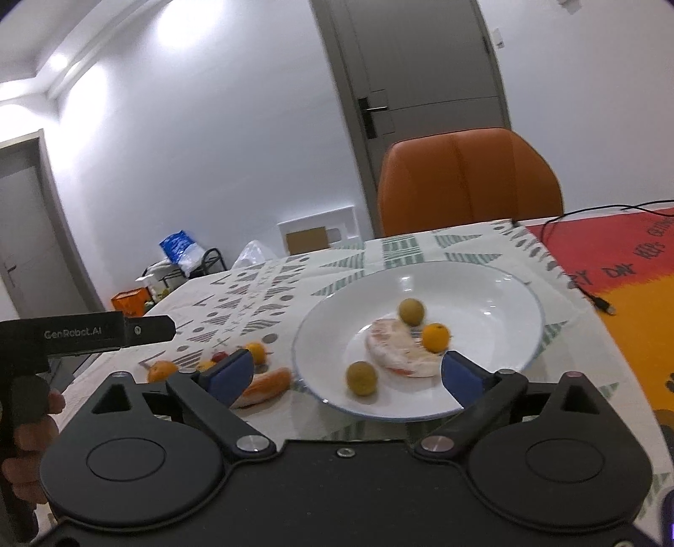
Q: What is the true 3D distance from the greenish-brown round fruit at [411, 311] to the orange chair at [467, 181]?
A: Approximately 23.1 in.
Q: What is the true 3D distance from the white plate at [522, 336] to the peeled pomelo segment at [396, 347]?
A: Approximately 4.0 in.
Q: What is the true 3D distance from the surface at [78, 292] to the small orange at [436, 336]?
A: Approximately 120.2 in.
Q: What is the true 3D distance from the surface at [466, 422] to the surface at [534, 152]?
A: Approximately 32.4 in.
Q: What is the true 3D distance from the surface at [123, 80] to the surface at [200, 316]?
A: Approximately 89.1 in.
